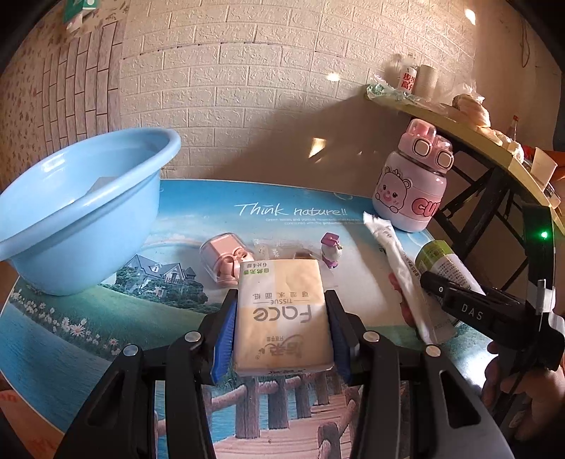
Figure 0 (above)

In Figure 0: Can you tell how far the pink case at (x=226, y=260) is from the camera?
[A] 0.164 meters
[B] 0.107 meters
A

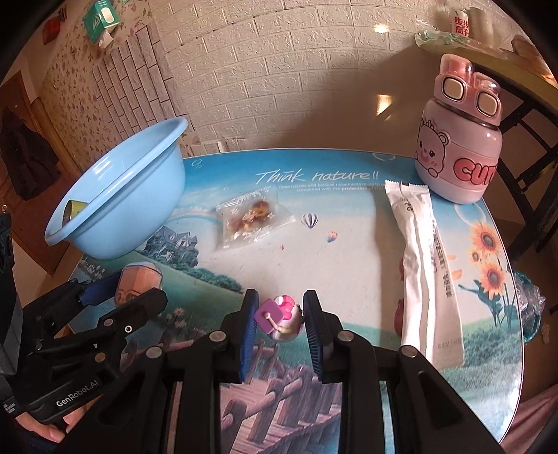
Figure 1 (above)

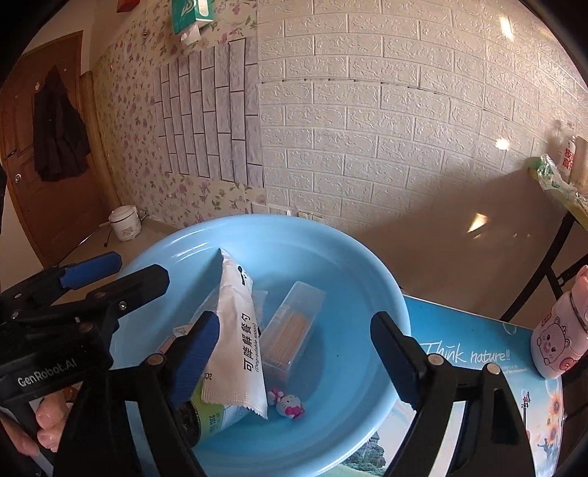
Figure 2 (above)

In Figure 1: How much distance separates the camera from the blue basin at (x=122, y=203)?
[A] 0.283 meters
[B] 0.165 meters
B

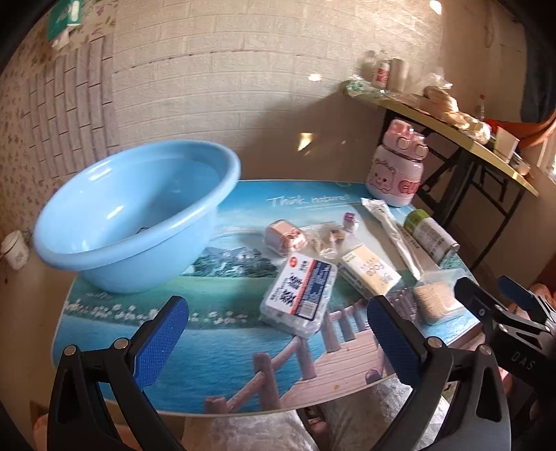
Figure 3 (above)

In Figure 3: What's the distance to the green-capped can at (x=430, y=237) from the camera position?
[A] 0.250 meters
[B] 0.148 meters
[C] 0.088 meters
A

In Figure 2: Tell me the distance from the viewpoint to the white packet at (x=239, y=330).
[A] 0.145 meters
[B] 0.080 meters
A

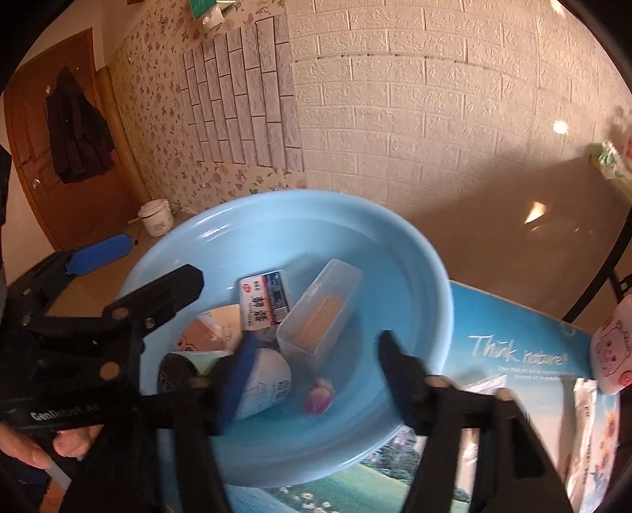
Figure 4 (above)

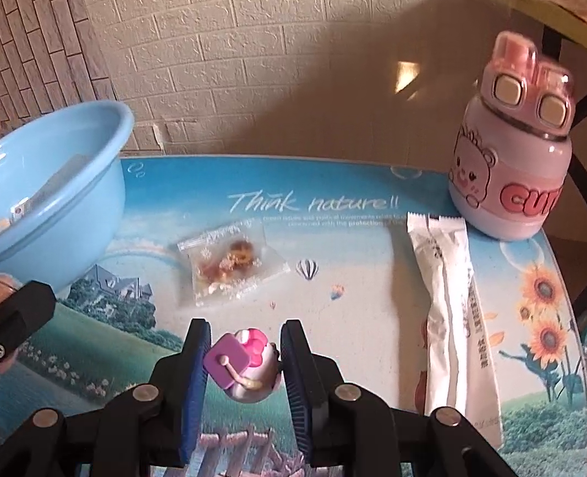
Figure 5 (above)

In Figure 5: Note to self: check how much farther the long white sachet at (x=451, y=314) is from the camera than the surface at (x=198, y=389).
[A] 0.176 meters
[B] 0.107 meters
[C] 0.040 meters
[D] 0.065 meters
B

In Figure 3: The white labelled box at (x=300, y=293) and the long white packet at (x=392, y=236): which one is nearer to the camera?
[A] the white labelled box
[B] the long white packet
A

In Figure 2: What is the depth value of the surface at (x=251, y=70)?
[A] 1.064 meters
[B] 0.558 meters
B

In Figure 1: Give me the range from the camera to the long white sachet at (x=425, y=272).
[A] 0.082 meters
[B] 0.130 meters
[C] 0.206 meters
B

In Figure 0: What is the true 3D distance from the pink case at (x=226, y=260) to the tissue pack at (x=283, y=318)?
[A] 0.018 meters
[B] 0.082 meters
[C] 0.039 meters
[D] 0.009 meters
B

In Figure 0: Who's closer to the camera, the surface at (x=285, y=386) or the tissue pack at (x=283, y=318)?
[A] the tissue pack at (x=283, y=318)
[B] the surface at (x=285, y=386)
A

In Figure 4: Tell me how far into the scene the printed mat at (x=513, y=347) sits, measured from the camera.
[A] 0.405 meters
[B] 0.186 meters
B

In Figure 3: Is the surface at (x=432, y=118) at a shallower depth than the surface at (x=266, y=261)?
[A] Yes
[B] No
B

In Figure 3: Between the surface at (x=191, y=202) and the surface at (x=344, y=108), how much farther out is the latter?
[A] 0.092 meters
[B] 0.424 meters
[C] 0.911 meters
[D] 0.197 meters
B

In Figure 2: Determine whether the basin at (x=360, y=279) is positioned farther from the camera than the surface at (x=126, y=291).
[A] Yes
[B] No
A

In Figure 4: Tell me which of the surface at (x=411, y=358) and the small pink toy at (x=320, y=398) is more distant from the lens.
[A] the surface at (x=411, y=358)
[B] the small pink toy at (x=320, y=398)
B

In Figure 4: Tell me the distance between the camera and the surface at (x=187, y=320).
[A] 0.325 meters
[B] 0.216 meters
B

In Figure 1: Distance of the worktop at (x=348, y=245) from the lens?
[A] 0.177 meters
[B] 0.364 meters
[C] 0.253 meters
A

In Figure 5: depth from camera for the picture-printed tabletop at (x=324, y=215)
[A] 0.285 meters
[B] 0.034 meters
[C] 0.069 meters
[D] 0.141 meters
A

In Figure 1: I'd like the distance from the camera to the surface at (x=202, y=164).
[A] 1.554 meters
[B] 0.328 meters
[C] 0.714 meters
B

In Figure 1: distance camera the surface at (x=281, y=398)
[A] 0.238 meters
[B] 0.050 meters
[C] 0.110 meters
C

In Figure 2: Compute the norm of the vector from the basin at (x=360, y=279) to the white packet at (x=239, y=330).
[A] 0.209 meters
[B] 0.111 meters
B

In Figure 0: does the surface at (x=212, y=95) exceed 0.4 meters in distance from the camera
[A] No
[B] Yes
B

